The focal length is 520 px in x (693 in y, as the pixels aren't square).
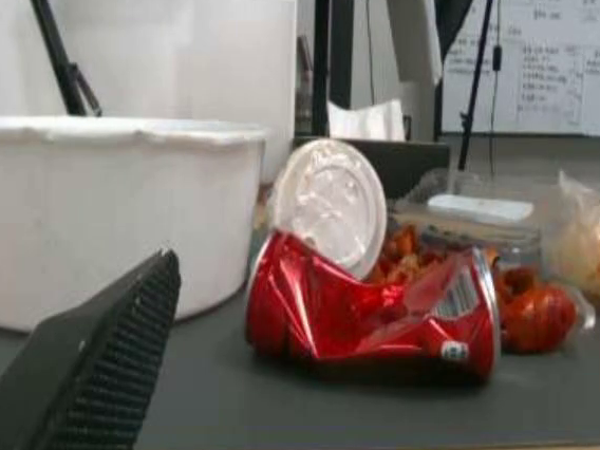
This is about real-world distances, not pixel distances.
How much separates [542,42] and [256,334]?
8.999 feet

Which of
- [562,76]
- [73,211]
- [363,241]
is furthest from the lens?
[562,76]

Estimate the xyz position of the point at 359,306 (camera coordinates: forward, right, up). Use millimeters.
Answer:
(294, 35, -35)

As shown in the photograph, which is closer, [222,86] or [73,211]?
[73,211]

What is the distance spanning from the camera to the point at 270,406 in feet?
0.809

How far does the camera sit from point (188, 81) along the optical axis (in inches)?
31.22

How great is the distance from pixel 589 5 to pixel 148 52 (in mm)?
2570

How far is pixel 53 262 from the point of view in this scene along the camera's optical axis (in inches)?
11.63

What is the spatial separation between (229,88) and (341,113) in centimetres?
16.9

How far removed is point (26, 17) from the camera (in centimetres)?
77.9

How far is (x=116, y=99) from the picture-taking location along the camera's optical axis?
0.796 meters

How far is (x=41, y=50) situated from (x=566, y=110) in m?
2.579

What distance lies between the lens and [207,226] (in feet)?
1.060

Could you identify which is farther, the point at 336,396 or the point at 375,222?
the point at 375,222

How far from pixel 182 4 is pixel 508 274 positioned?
595 mm

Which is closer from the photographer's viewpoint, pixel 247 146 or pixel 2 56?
pixel 247 146

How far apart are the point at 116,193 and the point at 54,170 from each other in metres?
0.031

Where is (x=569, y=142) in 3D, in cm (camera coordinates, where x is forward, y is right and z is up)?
(287.4, 157.8, 36.2)

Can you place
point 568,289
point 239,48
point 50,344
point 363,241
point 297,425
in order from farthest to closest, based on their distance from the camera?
point 239,48 → point 363,241 → point 568,289 → point 297,425 → point 50,344

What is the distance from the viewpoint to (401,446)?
0.219 metres

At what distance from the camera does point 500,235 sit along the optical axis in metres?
0.487

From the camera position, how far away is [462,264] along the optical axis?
10.43 inches

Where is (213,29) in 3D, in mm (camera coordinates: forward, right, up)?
(754, -123, 213)
